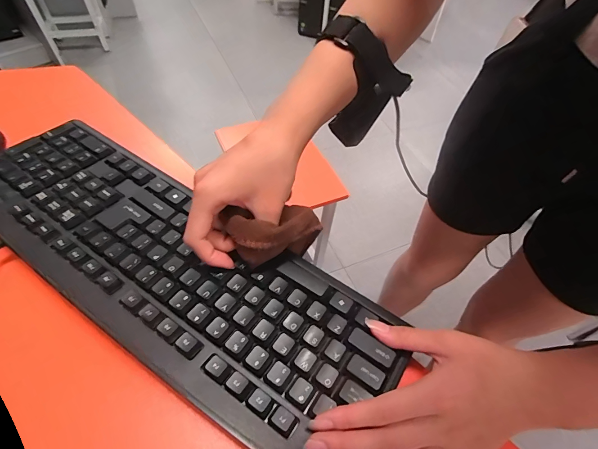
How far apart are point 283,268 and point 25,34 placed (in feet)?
8.950

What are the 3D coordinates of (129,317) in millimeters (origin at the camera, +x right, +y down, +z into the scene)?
(-128, 71, 256)

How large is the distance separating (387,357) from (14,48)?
2804 millimetres

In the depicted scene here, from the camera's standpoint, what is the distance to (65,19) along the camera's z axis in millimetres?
2255

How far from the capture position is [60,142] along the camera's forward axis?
0.372 metres

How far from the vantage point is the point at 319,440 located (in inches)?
7.77

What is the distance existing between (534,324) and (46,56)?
287.2 cm

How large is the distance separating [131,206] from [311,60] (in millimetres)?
209

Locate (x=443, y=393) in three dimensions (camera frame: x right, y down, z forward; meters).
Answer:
(0.091, 0.107, 0.204)

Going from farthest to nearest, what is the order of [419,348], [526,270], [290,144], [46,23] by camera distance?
[46,23], [526,270], [290,144], [419,348]

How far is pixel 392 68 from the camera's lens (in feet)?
0.946

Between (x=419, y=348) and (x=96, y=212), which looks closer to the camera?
(x=419, y=348)

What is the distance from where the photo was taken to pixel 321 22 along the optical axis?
91.36 inches

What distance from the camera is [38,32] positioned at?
7.128 ft

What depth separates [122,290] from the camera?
0.881ft

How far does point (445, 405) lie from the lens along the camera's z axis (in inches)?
7.89

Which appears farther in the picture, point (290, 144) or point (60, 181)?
point (60, 181)

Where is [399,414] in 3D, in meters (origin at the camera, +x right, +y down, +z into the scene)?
(0.063, 0.119, 0.203)

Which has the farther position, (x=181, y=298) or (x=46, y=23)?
(x=46, y=23)

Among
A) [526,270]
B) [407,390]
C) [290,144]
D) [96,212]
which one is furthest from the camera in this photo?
[526,270]

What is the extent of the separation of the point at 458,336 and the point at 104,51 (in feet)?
9.234

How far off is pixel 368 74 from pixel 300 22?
252.1 centimetres

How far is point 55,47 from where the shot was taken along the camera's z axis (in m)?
2.253
